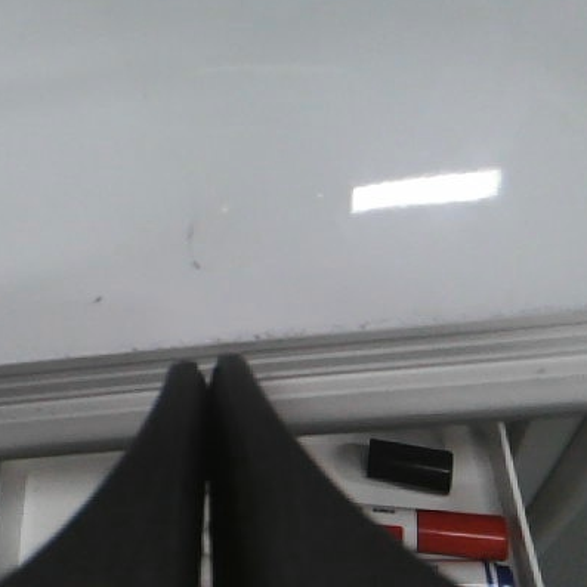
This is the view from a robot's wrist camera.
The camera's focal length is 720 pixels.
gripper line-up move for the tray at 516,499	4 inches to the right and 5 inches down
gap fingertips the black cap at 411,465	8 inches
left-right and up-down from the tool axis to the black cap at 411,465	3 inches to the right and 5 inches down
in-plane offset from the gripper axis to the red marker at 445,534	3 inches to the right and 5 inches down
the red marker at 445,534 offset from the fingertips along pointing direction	4 inches
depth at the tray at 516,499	10 inches
